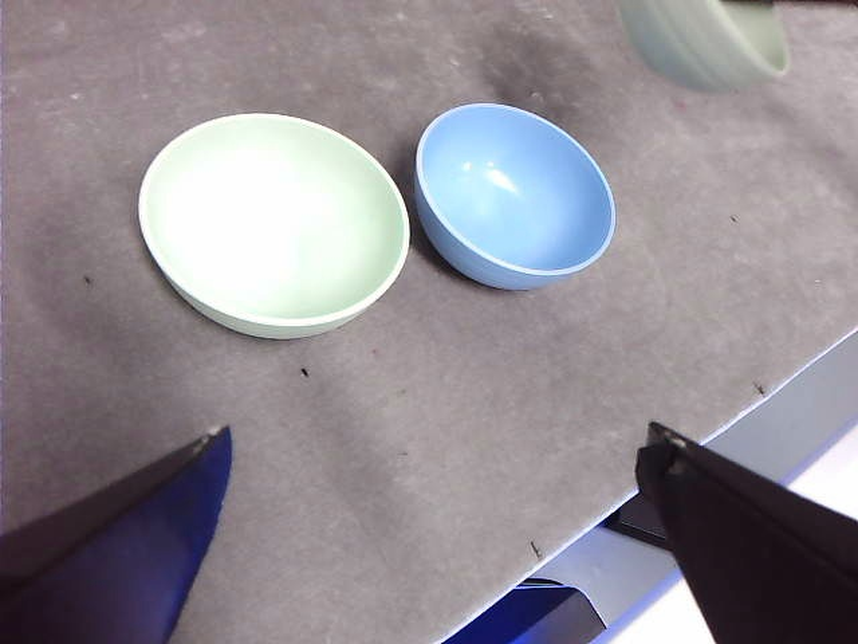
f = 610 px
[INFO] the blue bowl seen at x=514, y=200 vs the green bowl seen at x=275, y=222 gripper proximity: the green bowl
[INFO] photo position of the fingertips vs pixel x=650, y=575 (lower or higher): higher
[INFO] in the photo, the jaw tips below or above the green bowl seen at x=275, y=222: below
